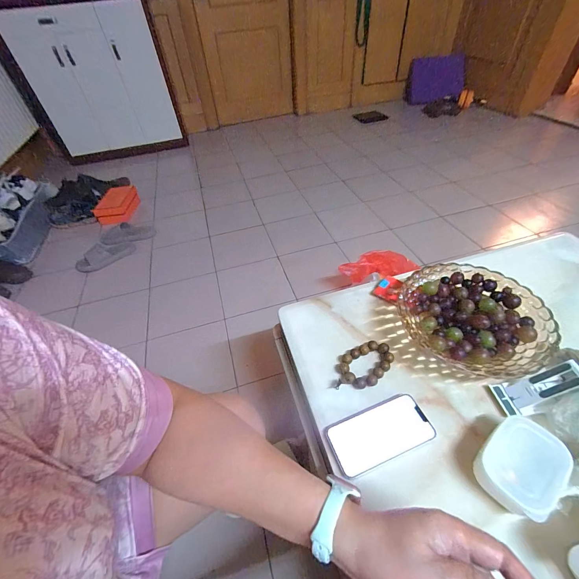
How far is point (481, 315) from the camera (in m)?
0.483
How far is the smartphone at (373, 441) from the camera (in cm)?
42.2
